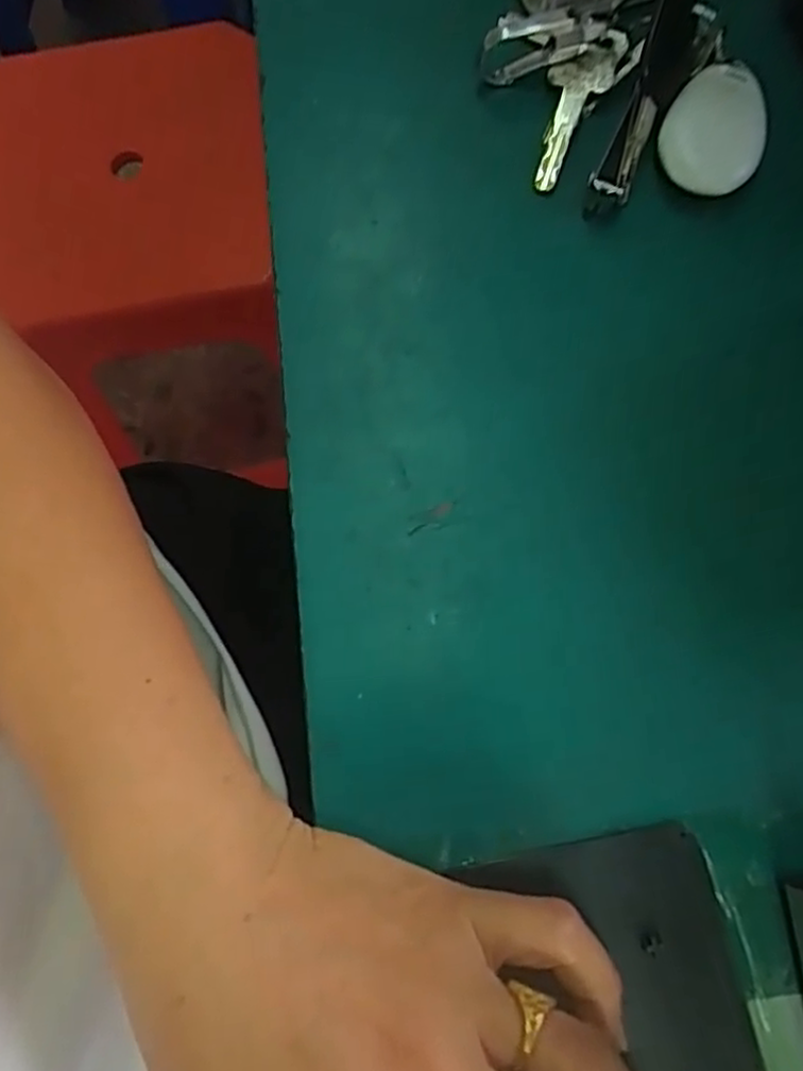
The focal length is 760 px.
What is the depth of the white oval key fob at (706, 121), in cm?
28.1
